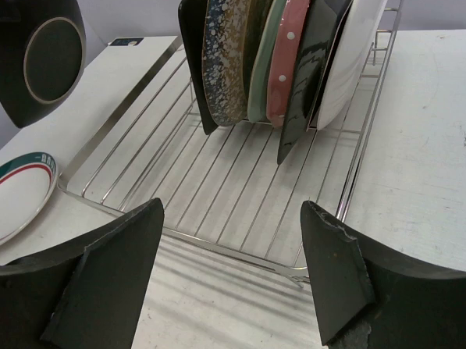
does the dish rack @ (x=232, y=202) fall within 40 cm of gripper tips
yep
